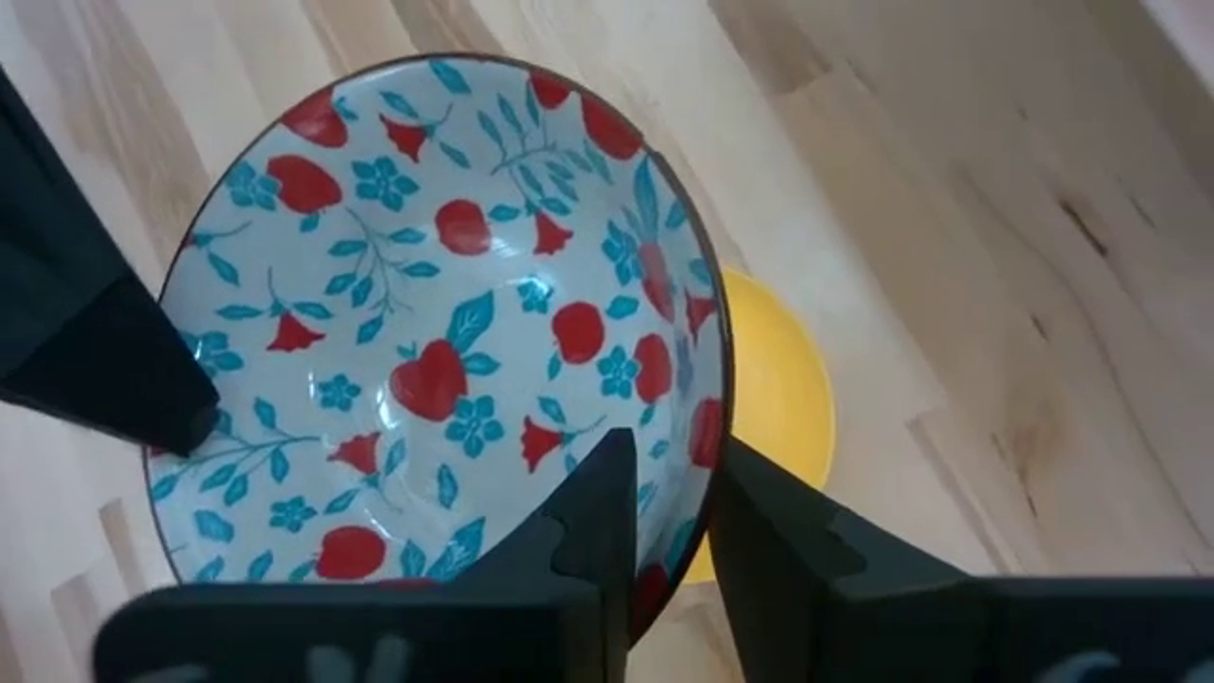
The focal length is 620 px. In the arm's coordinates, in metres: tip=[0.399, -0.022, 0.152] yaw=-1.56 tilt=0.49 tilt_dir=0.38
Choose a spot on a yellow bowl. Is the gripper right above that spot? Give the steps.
Yellow bowl: at (778, 387)
Where the gripper would land: (674, 447)
Gap right in the picture ≈ 0.030 m
Gap up in the picture ≈ 0.015 m
Picture right, in the arm's axes = (cos(yaw), sin(yaw)) = (cos(-1.56), sin(-1.56)) = (0.011, -1.000)
Picture up, in the arm's axes = (-sin(yaw), cos(yaw)) = (1.000, 0.011)
Move = gap right × picture right + gap up × picture up = 0.030 × (0.011, -1.000) + 0.015 × (1.000, 0.011) = (0.015, -0.030) m
Goal = tip + move = (0.399, -0.022) + (0.015, -0.030) = (0.414, -0.052) m
Length of the move = √(0.015² + (-0.030)²) = 0.034 m
Lined up (within 0.02 m)? 0.034 ≥ 0.02, so no
